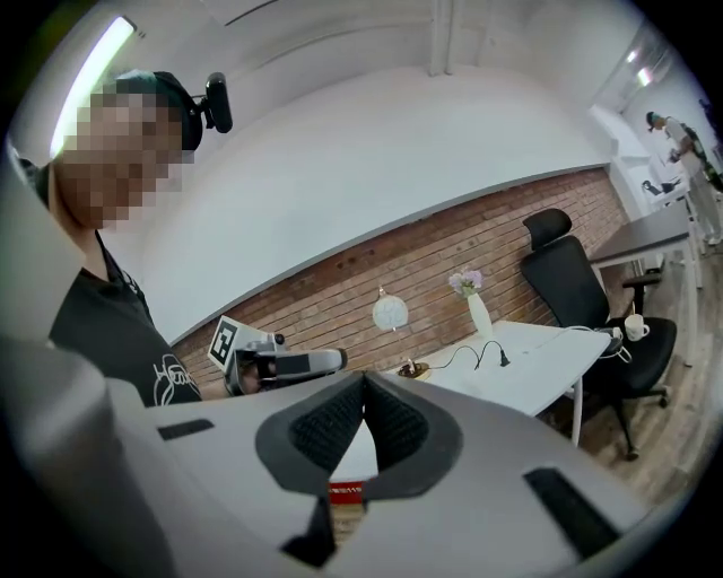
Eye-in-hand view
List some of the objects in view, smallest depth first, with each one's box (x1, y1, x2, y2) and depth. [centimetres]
white vase: [467, 294, 494, 342], 67.7 cm
purple flower: [448, 270, 484, 297], 68.6 cm

